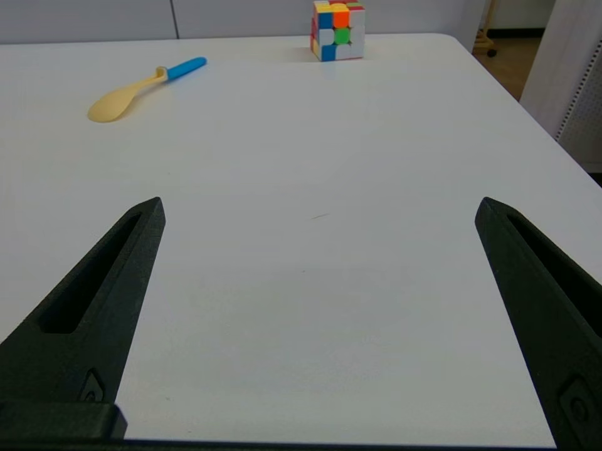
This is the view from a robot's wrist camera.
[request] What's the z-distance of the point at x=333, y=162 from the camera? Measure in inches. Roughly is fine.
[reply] 15 inches
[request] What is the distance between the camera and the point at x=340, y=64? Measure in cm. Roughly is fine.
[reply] 55 centimetres
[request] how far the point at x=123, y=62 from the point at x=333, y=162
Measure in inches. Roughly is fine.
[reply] 14 inches
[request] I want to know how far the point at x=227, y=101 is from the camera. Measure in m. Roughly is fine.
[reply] 0.47 metres
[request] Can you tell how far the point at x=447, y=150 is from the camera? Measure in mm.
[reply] 406 millimetres
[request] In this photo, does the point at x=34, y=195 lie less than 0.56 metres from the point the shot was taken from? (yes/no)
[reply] yes
